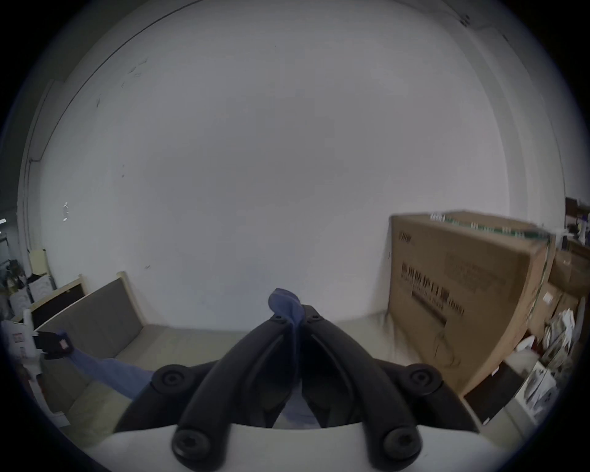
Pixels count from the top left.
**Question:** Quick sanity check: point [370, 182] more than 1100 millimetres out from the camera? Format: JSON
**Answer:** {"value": false}

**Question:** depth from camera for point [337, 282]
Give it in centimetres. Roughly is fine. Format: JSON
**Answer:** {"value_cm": 75}

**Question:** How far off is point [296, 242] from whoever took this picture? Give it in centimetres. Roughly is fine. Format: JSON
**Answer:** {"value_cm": 71}

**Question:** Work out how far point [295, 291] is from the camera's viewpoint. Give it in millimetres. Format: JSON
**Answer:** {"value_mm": 757}

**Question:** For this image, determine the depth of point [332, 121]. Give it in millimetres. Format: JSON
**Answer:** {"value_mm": 615}

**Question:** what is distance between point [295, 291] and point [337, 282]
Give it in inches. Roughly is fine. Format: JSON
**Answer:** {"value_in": 8}

